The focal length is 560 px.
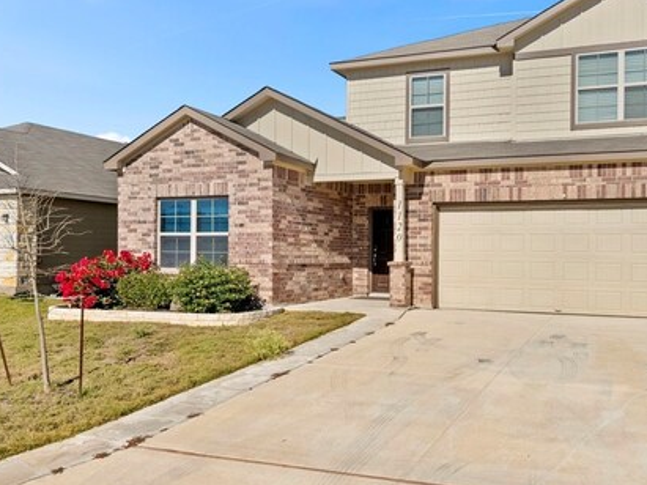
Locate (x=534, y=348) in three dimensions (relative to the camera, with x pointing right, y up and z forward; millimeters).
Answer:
(3183, -1601, 8112)

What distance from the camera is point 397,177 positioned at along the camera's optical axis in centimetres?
1259

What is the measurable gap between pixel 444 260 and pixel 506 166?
8.36 feet

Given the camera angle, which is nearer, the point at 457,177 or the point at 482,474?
the point at 482,474

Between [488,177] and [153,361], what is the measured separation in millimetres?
7992

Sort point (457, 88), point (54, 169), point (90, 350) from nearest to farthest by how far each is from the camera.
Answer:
point (90, 350) < point (457, 88) < point (54, 169)

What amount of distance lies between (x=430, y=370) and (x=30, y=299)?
13.3 meters

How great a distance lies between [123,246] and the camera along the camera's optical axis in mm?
14500

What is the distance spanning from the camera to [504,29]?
15.1 meters

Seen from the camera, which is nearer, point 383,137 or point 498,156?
point 498,156

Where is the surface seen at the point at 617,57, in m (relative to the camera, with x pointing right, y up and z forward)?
(6.66, 4.19, 12.14)

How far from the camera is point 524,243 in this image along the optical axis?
39.5 feet

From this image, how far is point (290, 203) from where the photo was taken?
43.5 ft

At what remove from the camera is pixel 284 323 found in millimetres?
10597

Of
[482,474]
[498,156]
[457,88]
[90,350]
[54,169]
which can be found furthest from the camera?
[54,169]

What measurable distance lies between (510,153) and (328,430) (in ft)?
28.9

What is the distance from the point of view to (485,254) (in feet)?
40.7

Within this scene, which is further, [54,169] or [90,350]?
[54,169]

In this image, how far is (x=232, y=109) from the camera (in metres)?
14.4

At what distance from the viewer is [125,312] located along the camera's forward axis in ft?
38.3

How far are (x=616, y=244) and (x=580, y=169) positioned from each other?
5.82 ft

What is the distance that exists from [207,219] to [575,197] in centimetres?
846

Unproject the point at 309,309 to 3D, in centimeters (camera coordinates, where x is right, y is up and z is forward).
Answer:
(-29, -149, 1248)
